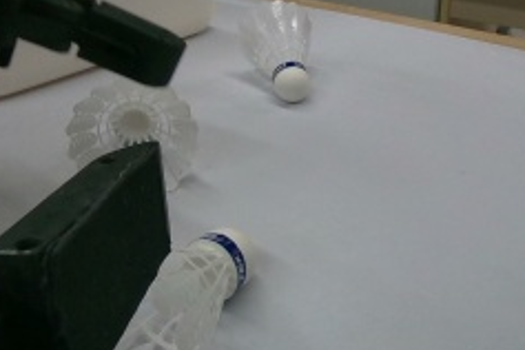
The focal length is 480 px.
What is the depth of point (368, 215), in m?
0.239
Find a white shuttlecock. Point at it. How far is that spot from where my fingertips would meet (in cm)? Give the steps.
Where the fingertips would meet: at (369, 160), depth ~ 11.2 cm
White shuttlecock: at (275, 27), depth ~ 36.1 cm
Ahead = object depth - fingertip depth = 36.1 - 11.2 = 24.9 cm
Right of the fingertips ~ -5.1 cm
Down from the fingertips ~ -8.5 cm
Distance = sqrt(ahead**2 + right**2 + down**2) = sqrt(24.9**2 + (-5.1)**2 + (-8.5)**2) = 26.8 cm
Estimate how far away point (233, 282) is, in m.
0.182
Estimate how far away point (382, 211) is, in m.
0.241
